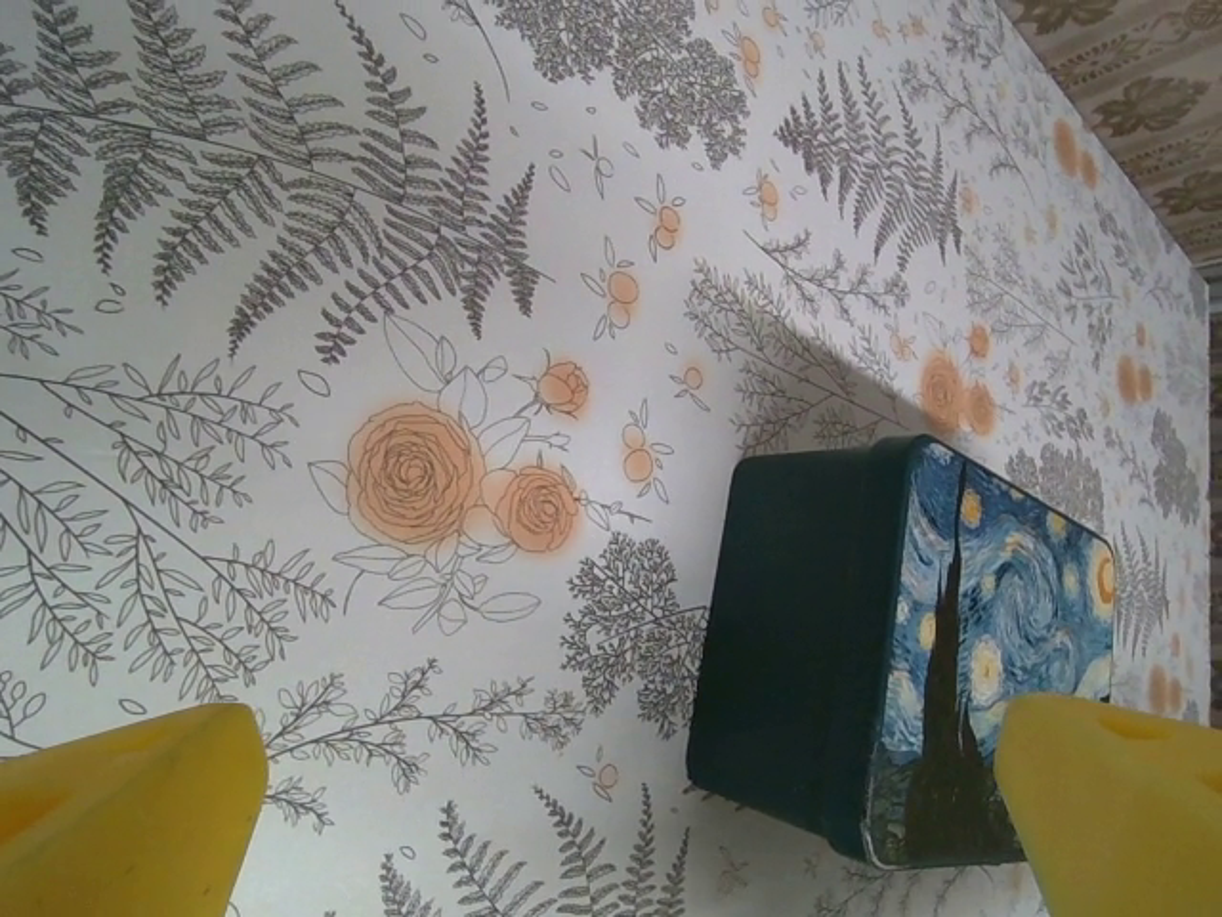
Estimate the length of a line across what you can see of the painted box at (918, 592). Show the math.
Actual size ≈ 12.5 cm
Edges: (874, 863), (943, 446)
Size in pixels = √((943 − 874)² + (863 − 446)²) = 423 px
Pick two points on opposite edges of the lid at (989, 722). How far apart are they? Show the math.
Actual size ≈ 12.7 cm
Edges: (971, 862), (1021, 489)
Size in pixels = √((1021 − 971)² + (862 − 489)²) = 376 px
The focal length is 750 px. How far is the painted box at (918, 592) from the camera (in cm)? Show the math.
Depth = focal length × actual size / size in pixels = 750 × 12.5 / 423 = 22.2 cm
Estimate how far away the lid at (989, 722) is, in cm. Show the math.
Depth = focal length × actual size / size in pixels = 750 × 12.7 / 376 = 25.3 cm
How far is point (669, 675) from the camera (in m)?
0.259
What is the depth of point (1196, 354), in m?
0.682
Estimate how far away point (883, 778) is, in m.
0.208
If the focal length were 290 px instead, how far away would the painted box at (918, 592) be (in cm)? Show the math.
Depth = focal length × actual size / size in pixels = 290 × 12.5 / 423 = 8.6 cm
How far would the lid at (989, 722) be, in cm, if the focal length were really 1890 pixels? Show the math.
Depth = focal length × actual size / size in pixels = 1890 × 12.7 / 376 = 63.8 cm
